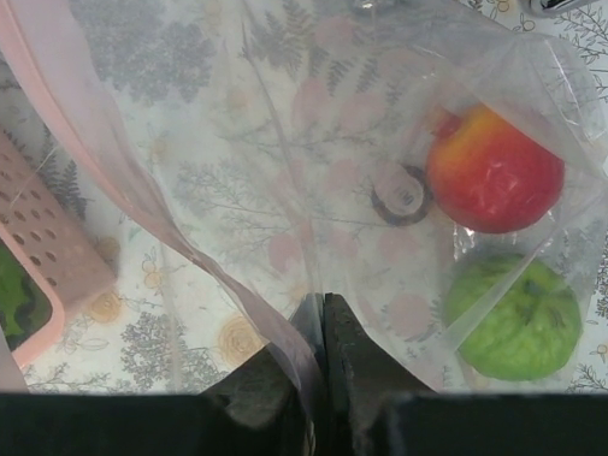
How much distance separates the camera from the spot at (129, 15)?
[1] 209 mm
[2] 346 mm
2
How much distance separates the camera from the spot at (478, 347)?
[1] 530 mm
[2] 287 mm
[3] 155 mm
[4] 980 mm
2
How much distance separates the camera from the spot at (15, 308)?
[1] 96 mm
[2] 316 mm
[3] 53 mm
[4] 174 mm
2
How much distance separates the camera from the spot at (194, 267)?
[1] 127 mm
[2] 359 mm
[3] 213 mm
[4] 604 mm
2
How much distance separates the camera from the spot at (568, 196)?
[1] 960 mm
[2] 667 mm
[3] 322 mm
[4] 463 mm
3
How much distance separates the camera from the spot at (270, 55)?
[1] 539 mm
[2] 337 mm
2
